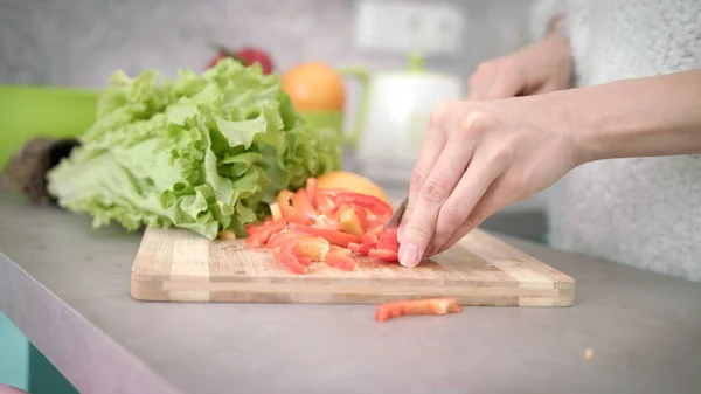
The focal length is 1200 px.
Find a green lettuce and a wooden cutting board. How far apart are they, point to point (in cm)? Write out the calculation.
Green lettuce: pixel (192, 151), depth ≈ 103.2 cm
Wooden cutting board: pixel (331, 284), depth ≈ 90.3 cm
Gap in the image plane ≈ 16.1 cm
Depth gap = 103.2 - 90.3 = 12.9 cm
Straight-line distance = √(gap in the image plane² + depth gap²) = √(16.1² + 12.9²) = 20.6 cm
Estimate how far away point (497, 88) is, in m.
1.17
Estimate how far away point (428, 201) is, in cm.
93.4
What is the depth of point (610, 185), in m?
1.12
